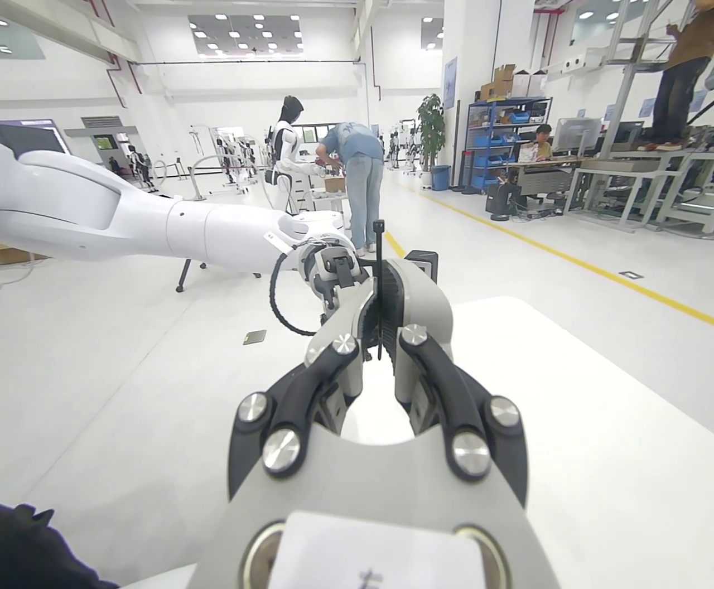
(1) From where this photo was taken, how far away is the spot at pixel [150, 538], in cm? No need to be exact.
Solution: 78 centimetres
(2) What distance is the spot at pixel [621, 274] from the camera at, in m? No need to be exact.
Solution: 2.08 metres
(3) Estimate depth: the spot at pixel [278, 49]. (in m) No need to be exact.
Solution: 5.36 metres
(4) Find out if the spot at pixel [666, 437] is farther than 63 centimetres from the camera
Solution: no
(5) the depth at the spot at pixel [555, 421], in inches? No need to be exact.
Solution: 16 inches
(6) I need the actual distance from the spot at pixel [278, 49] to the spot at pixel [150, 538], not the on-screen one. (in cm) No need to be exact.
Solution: 745 centimetres
